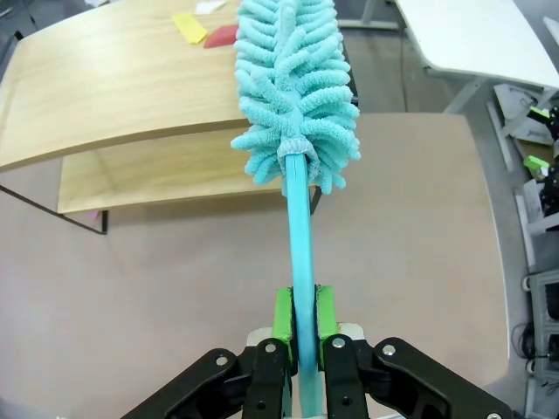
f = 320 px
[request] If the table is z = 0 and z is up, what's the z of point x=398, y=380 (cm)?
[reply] 11.1 centimeters
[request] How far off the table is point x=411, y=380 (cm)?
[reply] 11.5 centimeters
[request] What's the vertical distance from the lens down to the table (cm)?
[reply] 20.9 centimeters
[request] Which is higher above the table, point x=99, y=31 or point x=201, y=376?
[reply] point x=201, y=376
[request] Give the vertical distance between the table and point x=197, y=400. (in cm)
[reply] 11.4 centimeters
